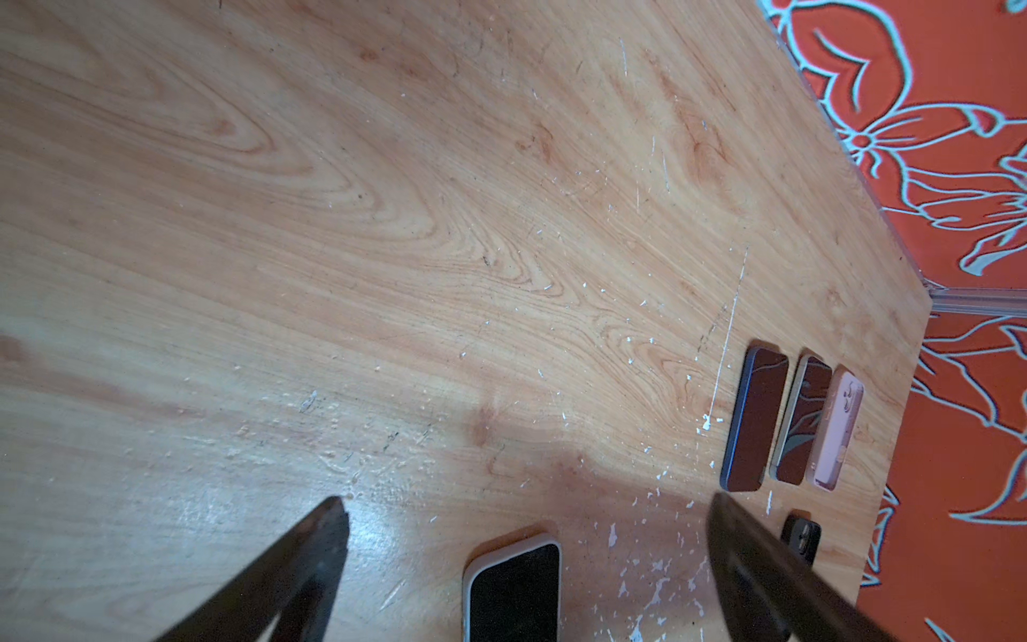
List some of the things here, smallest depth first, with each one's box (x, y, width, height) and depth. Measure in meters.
- black smartphone: [463, 534, 98, 108]; 0.251 m
- black smartphone: [720, 345, 68, 147]; 0.386 m
- pink phone case: [806, 366, 58, 125]; 0.496 m

